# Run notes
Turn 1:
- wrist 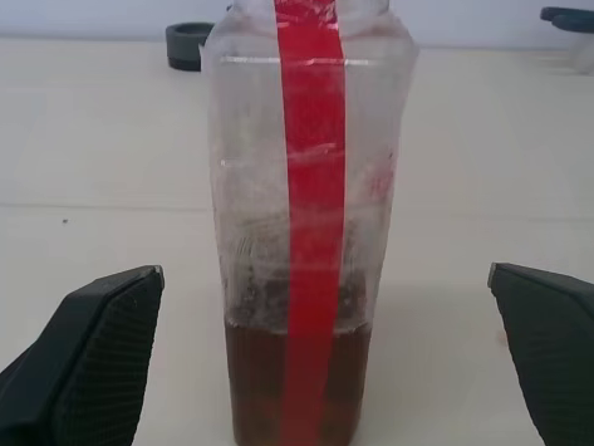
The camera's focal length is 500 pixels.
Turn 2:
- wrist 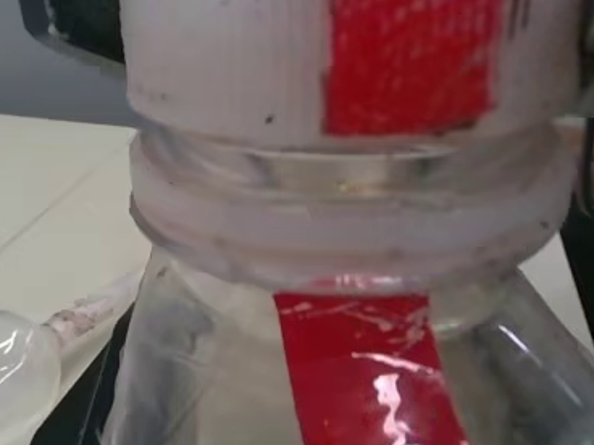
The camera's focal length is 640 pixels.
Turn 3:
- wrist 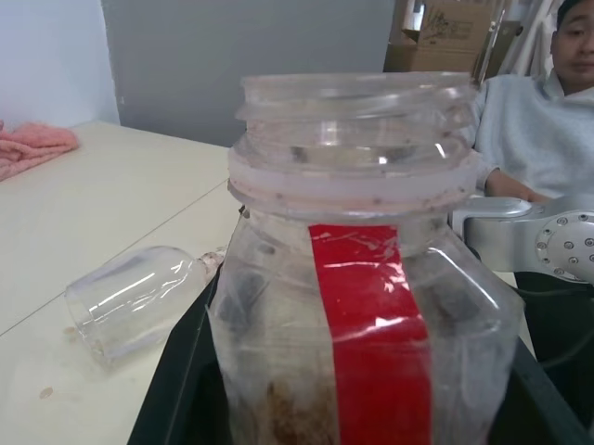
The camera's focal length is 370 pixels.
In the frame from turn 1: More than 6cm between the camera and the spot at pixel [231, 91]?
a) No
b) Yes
b) Yes
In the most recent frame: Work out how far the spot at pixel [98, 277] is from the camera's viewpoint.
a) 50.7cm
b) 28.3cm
b) 28.3cm
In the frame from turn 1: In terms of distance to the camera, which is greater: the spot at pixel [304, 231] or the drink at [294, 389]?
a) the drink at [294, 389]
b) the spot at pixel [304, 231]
a) the drink at [294, 389]
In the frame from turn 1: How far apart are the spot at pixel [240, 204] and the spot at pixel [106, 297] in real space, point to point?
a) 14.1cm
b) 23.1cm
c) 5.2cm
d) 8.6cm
c) 5.2cm
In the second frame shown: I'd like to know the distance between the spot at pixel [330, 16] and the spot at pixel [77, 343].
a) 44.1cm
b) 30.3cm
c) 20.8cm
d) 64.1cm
b) 30.3cm
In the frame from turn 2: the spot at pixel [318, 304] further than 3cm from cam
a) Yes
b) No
a) Yes
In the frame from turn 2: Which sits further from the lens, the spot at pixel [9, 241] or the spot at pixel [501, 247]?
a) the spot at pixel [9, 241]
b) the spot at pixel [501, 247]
a) the spot at pixel [9, 241]
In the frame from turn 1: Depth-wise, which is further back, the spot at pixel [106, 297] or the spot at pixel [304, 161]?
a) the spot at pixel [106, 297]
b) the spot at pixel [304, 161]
b) the spot at pixel [304, 161]
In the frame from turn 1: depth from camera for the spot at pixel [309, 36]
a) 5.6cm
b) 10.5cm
b) 10.5cm
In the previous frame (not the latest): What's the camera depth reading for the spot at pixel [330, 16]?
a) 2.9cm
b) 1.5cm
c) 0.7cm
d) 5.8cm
d) 5.8cm
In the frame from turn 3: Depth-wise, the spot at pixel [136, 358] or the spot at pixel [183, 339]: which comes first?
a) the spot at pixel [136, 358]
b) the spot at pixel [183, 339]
b) the spot at pixel [183, 339]
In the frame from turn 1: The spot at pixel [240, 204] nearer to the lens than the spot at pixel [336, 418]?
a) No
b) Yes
b) Yes
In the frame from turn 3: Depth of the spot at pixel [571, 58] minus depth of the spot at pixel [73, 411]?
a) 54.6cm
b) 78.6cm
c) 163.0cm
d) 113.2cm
a) 54.6cm
